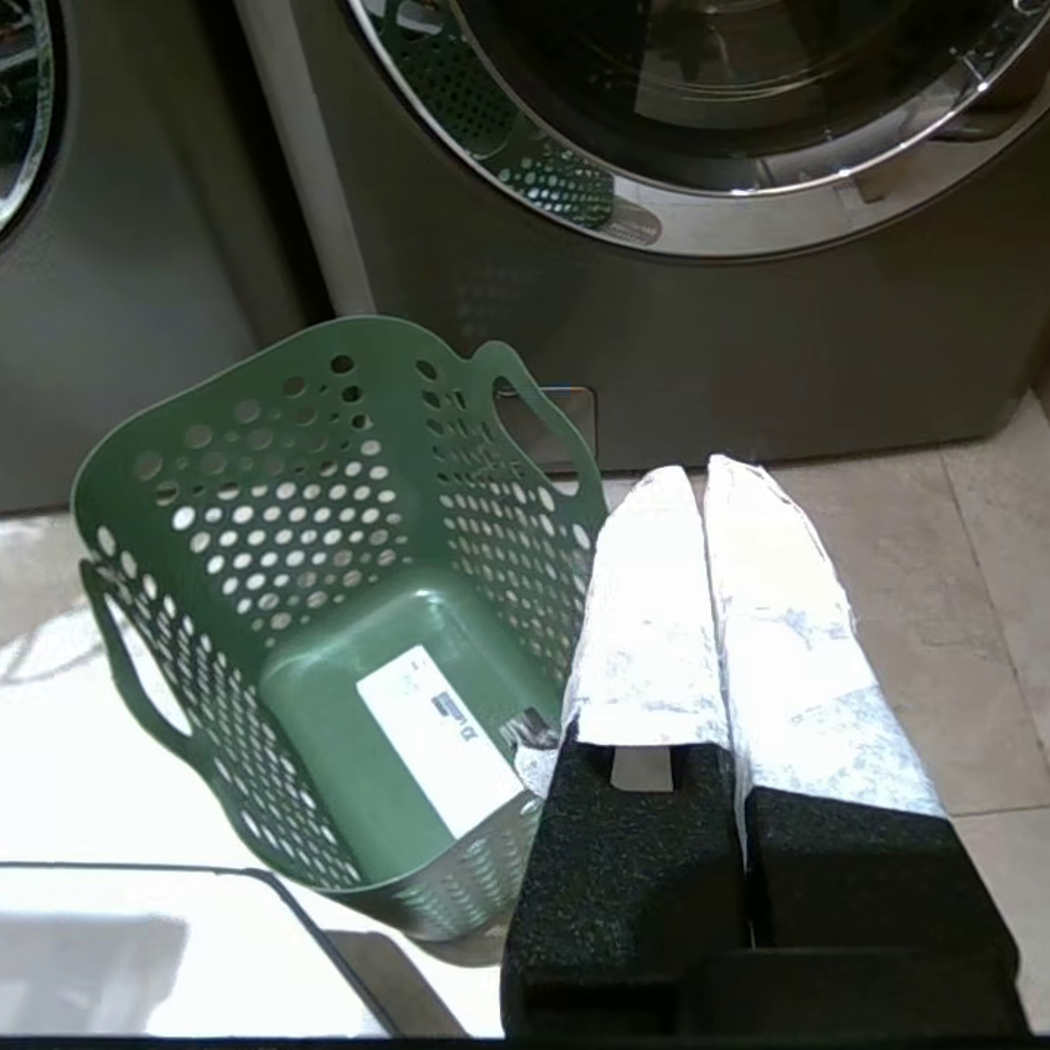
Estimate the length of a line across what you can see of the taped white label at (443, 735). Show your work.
Real span ≈ 6.8 cm
Opposite edges: (404, 762), (472, 716)
Span in the image = sqrt((472 - 404)^2 + (762 - 716)^2) = 82 px
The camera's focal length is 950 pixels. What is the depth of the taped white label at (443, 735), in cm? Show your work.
Depth = focal length * real span / span in the image = 950 * 6.8 / 82 = 78.8 cm
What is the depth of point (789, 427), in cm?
91.8
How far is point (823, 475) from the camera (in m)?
0.974
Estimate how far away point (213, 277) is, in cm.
74.0
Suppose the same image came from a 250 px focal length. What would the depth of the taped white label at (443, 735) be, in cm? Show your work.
Depth = focal length * real span / span in the image = 250 * 6.8 / 82 = 20.7 cm
